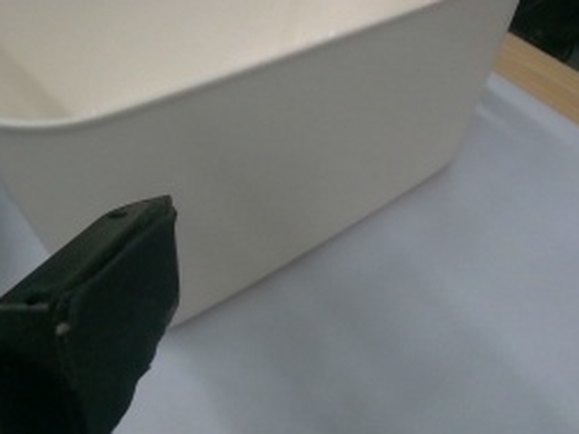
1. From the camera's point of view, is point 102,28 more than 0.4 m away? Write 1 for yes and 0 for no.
0
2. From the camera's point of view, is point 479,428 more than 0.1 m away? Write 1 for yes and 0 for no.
1
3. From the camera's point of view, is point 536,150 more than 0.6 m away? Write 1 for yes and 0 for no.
0
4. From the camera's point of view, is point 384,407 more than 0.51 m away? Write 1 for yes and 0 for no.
0
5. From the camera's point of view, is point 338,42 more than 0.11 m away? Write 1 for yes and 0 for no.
1
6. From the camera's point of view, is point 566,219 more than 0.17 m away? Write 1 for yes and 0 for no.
1
